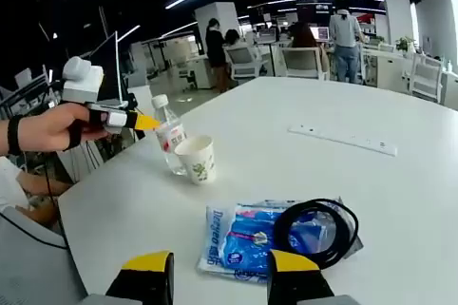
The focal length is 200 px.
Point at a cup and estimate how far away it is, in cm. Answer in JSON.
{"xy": [200, 154], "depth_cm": 35.0}
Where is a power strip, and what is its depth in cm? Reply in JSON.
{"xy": [379, 145], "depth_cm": 35.4}
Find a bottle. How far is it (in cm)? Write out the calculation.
Location: (170, 133)
Edges: (157, 139), (184, 130)
Apparent size = sqrt((184 - 157)^2 + (139 - 130)^2) = 28 px
Physical size ≈ 5.6 cm
Distance from the camera = focal length * physical size / apparent size = 200 * 5.6 / 28 = 40.0 cm
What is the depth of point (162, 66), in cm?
460.4
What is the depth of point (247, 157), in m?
0.44
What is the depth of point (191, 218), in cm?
32.6
